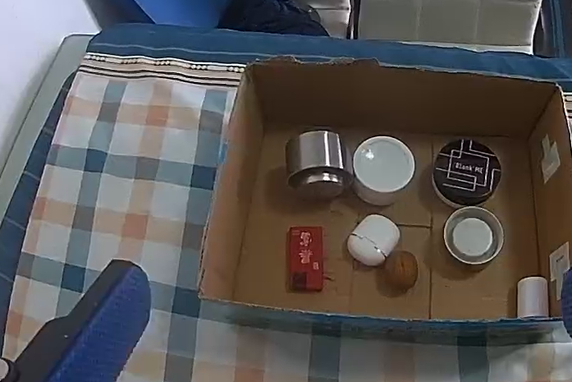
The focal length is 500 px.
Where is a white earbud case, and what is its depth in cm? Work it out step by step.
Location: (372, 241)
Endpoints: (357, 261), (390, 220)
Size in pixels = sqrt((390 - 357)^2 + (261 - 220)^2) = 53 px
True size ≈ 5.5 cm
Distance from the camera = focal length * true size / size in pixels = 500 * 5.5 / 53 = 51.9 cm
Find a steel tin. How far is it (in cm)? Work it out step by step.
Location: (318, 163)
Endpoints: (314, 131), (320, 199)
Size in pixels = sqrt((320 - 314)^2 + (199 - 131)^2) = 68 px
True size ≈ 7.4 cm
Distance from the camera = focal length * true size / size in pixels = 500 * 7.4 / 68 = 54.4 cm
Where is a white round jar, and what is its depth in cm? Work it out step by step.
Location: (385, 168)
Endpoints: (356, 193), (404, 143)
Size in pixels = sqrt((404 - 356)^2 + (193 - 143)^2) = 69 px
True size ≈ 7.5 cm
Distance from the camera = focal length * true size / size in pixels = 500 * 7.5 / 69 = 54.3 cm
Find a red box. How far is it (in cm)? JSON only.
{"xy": [305, 257], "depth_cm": 49.7}
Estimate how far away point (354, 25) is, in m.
1.085
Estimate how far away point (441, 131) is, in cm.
59.3
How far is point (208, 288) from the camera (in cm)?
40.7
